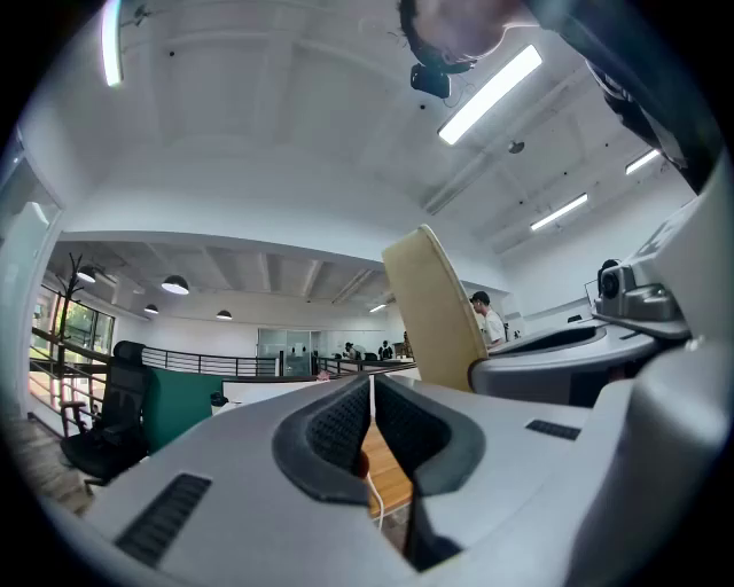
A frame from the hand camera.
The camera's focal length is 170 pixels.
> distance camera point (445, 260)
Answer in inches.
approx. 4.6 in
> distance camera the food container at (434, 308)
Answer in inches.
approx. 4.6 in
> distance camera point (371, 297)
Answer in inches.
approx. 230.2 in
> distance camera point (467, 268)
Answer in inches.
approx. 112.5 in
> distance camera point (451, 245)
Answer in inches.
approx. 109.9 in
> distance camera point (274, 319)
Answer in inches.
approx. 195.4 in
